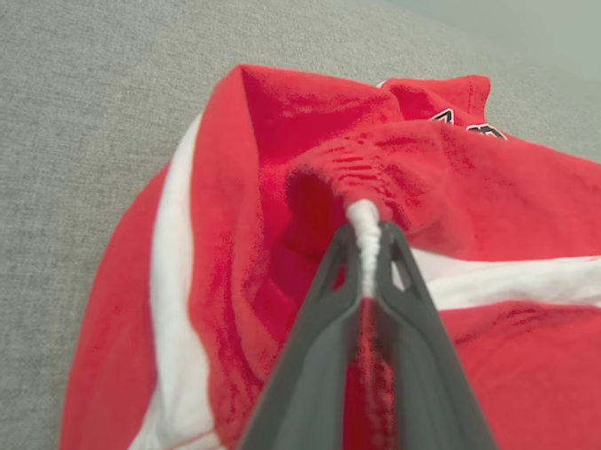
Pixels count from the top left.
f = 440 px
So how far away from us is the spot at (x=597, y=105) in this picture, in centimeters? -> 39.2 centimeters
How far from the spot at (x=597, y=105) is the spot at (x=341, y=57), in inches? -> 11.8 inches
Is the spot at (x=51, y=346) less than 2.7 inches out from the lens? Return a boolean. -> false
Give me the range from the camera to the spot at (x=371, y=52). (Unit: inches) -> 11.1 inches
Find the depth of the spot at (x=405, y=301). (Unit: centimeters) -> 8.0 centimeters
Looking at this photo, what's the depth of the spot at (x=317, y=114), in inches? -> 6.6 inches
